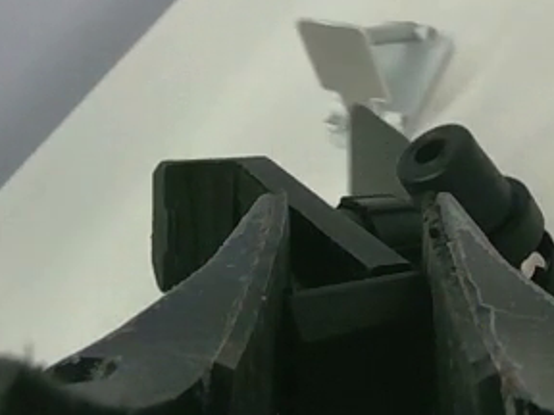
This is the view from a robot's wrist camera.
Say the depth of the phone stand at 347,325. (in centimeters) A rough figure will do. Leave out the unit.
12
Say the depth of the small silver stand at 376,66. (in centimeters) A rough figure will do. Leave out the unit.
57
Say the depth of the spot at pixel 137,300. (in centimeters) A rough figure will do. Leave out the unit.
68
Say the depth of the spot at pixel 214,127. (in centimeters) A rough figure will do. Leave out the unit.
73
